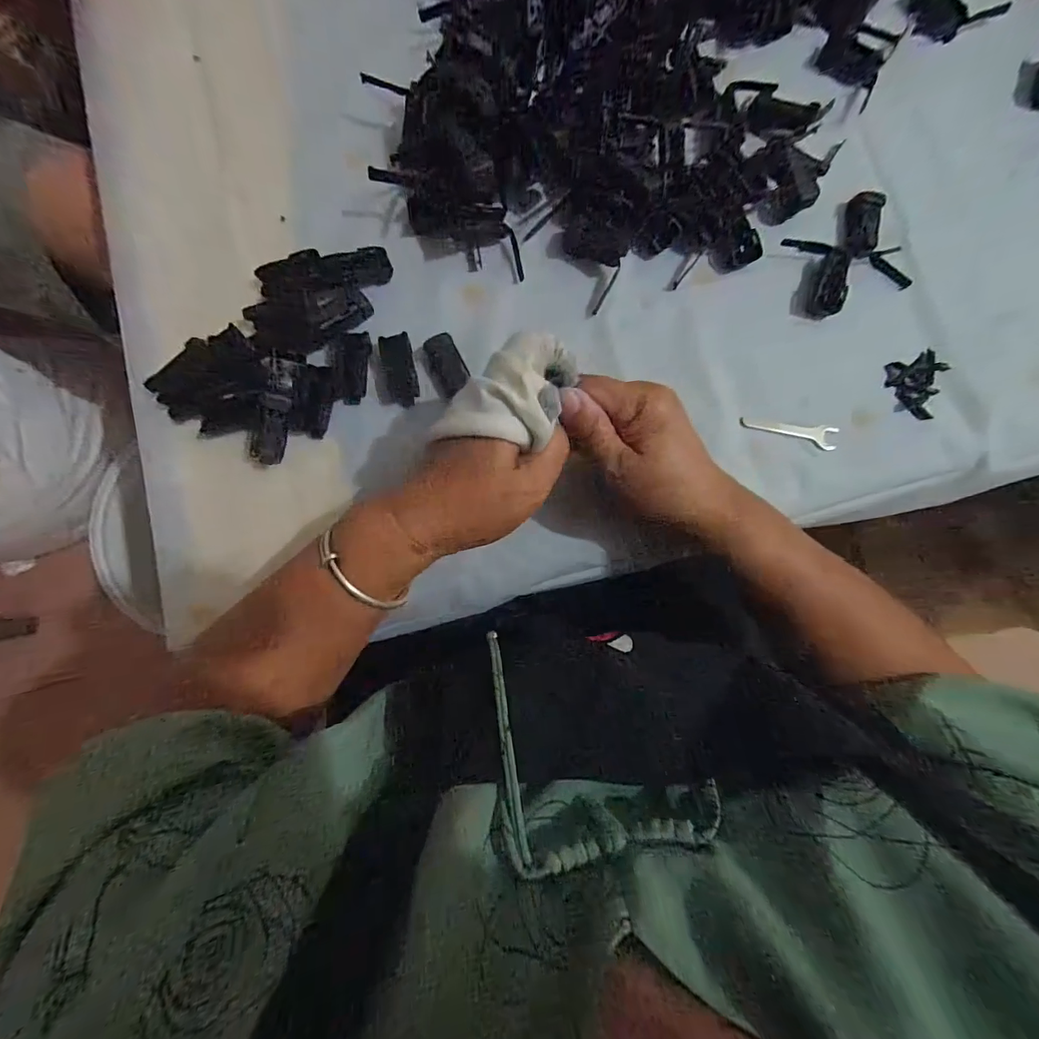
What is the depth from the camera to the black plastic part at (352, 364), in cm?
30.9
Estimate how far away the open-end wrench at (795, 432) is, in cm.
31.6
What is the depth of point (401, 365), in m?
0.309
